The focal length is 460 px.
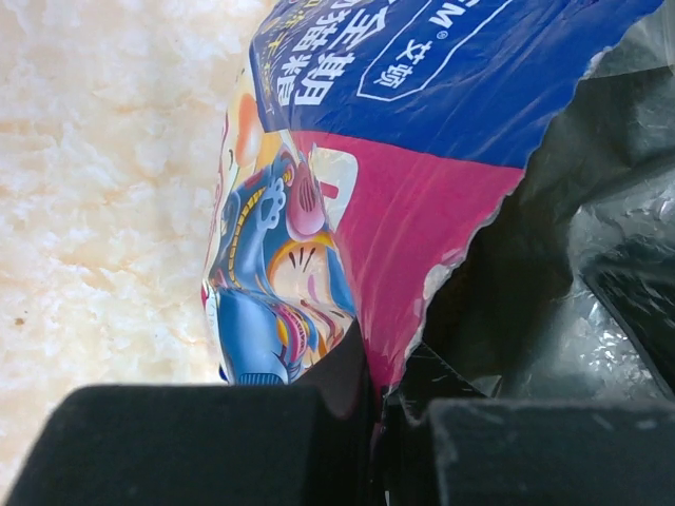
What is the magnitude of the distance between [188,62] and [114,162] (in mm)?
103

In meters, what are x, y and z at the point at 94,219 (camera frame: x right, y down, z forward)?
(-0.202, -0.028, 0.402)

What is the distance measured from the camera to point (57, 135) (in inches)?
15.43

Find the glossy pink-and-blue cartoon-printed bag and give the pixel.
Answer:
(392, 200)

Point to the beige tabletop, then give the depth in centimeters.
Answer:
(55,211), 39.9 centimeters

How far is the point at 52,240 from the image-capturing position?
402 mm

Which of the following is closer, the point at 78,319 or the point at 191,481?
the point at 191,481

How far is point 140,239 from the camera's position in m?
0.406

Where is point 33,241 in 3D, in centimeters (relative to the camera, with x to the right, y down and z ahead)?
(-25.1, -0.9, 40.2)

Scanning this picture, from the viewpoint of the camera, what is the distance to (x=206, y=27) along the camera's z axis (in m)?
0.387

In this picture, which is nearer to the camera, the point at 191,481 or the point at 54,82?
the point at 191,481

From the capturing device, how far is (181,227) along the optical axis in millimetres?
406

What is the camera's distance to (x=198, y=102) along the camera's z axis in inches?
15.51

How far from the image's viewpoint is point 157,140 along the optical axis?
396 millimetres

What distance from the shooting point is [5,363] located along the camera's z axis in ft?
1.355

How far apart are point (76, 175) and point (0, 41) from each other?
0.113m

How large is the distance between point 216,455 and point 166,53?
0.417 m

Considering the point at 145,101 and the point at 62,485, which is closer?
the point at 62,485

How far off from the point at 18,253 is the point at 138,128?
144 millimetres
